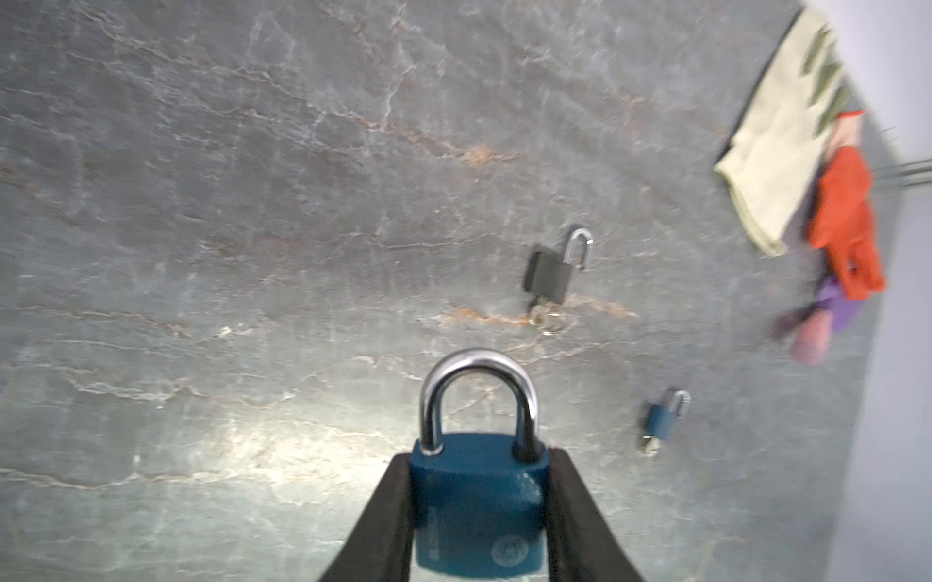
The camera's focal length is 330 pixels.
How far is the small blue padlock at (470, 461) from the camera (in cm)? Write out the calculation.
Actual span ~ 3.6 cm
Edges: (410, 458), (548, 467)
Span in the image = sqrt((548 - 410)**2 + (467 - 458)**2) = 138 px
Depth = focal length * actual span / span in the image = 330 * 3.6 / 138 = 8.6 cm
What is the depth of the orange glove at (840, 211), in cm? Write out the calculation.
Actual span ~ 16.4 cm
Edges: (833, 159), (852, 299)
Span in the image = sqrt((852 - 833)**2 + (299 - 159)**2) = 141 px
Depth = focal length * actual span / span in the image = 330 * 16.4 / 141 = 38.4 cm
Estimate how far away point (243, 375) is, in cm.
16.9
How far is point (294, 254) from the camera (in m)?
0.177
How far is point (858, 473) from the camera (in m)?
0.482
